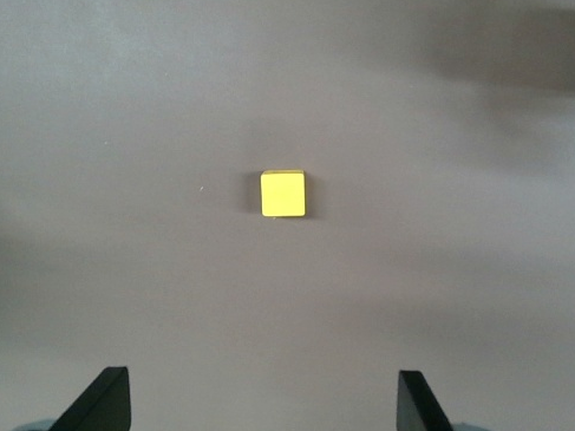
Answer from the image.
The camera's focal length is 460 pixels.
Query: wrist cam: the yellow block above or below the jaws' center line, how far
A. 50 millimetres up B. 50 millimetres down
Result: A.
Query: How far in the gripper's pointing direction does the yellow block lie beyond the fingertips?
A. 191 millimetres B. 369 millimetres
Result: B.
